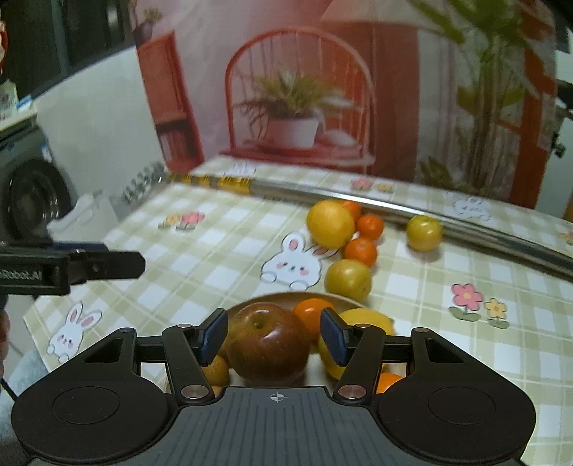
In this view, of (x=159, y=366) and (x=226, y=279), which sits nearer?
(x=159, y=366)

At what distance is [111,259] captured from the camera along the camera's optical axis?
150 millimetres

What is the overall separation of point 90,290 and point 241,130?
606 millimetres

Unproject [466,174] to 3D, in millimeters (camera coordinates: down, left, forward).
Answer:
(-193, -487, 535)

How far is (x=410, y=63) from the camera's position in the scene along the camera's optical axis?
1.426ft

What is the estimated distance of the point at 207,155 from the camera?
82.8cm

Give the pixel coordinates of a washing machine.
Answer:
[32, 200]

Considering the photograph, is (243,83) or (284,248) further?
(243,83)

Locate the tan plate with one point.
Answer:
[271, 296]

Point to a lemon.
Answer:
(362, 318)

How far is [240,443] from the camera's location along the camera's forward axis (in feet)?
0.136

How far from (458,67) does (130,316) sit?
768mm

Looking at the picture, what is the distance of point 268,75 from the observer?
589 millimetres

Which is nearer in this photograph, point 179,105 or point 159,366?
point 159,366

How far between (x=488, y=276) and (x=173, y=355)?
340 mm

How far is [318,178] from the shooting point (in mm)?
492

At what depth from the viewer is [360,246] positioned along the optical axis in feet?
0.932

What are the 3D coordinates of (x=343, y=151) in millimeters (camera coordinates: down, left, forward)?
(-262, -181, 659)

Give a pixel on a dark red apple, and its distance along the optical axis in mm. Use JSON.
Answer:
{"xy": [269, 344], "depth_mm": 131}

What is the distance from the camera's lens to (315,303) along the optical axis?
224 mm

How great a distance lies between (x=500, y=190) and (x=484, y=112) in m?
0.207
